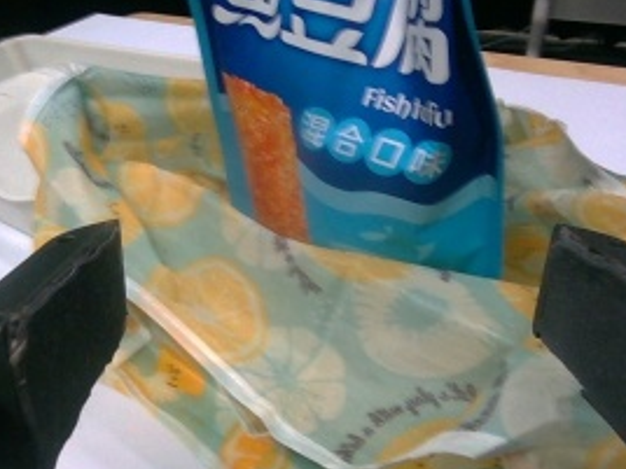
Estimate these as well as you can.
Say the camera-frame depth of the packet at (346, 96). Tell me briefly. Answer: Somewhere near 6.9in.
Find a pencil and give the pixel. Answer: I can't see the pencil here.
